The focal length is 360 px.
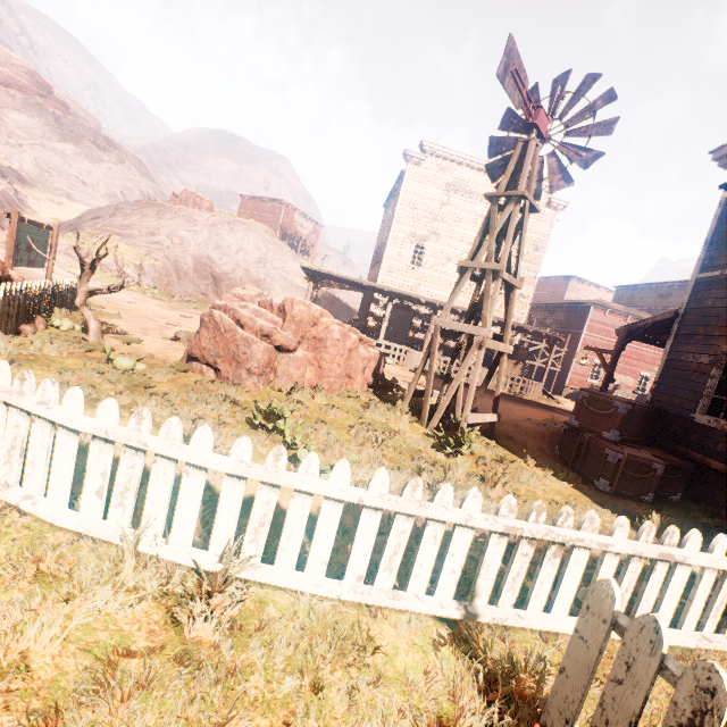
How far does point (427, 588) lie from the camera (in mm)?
2850

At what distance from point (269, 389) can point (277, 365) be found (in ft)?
1.81

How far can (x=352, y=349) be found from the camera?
9.41 meters

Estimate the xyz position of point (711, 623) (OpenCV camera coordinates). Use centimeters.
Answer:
(305, 227, 318)

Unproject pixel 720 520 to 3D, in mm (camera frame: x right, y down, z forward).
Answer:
(6680, 2942, 6797)

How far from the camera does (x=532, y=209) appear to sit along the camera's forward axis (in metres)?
8.09

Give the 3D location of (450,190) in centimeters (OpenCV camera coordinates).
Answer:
(531, -1059, 2222)

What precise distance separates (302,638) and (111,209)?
42273mm

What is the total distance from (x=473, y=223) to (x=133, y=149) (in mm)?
87204

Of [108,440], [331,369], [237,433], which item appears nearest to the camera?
[108,440]

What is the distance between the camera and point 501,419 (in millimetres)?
10312

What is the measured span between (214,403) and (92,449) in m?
3.18

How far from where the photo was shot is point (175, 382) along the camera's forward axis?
22.0 ft

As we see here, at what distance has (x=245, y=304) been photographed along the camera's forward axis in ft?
26.9

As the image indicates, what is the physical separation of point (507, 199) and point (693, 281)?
5.15 meters

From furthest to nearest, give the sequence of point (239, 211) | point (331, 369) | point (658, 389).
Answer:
point (239, 211) > point (658, 389) > point (331, 369)

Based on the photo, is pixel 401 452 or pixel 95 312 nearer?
pixel 401 452

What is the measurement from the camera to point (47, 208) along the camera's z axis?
41.0m

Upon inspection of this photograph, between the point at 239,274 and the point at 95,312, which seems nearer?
the point at 95,312

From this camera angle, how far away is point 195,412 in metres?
5.39

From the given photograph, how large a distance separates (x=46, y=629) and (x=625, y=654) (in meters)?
2.96

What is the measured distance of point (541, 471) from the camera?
23.7 feet
